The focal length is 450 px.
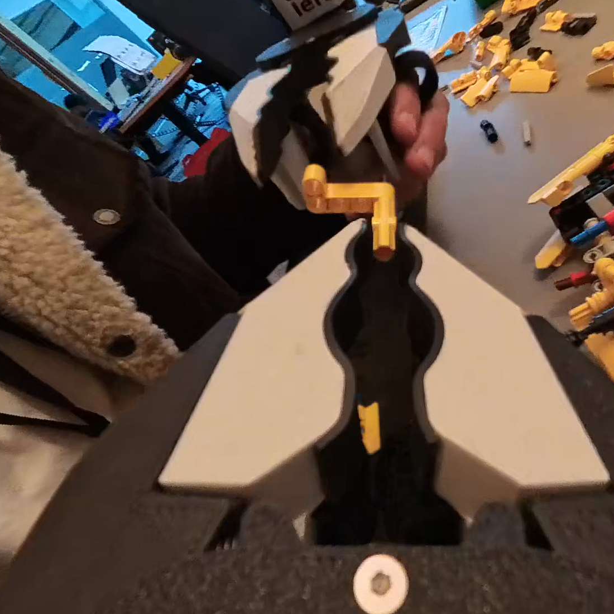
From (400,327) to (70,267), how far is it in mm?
187

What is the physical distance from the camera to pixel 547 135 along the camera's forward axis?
264 millimetres

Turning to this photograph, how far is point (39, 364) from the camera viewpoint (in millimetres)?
284

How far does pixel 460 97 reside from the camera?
35.4 cm

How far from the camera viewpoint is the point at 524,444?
65 millimetres

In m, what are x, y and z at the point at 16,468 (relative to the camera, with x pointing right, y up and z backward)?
(-0.128, -0.072, -0.244)

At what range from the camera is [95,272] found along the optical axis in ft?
0.938

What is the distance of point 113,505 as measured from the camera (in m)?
0.069

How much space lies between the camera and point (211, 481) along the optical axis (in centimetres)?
7.0

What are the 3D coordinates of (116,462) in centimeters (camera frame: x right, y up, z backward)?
(-2.6, -2.2, -7.5)

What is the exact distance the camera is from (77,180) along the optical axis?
321mm

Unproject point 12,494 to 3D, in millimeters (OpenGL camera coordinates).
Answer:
(-127, -82, -240)

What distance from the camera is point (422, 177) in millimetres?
227
